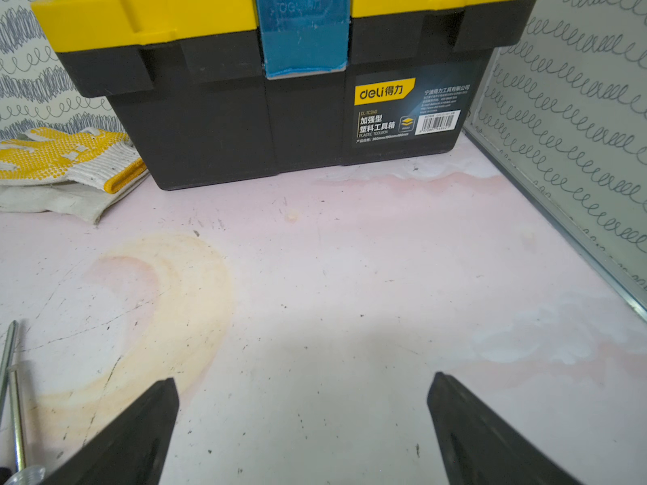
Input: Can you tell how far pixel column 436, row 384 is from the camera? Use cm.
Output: That's 9.6 centimeters.
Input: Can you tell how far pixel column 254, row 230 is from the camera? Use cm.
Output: That's 24.6 centimeters.
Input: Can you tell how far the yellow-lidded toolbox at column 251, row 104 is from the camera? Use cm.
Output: That's 22.9 centimeters.
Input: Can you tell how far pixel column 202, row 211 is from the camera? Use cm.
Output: That's 26.2 centimeters.
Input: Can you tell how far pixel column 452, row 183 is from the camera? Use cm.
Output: That's 28.6 centimeters.
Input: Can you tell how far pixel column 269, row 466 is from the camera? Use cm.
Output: That's 14.0 centimeters.
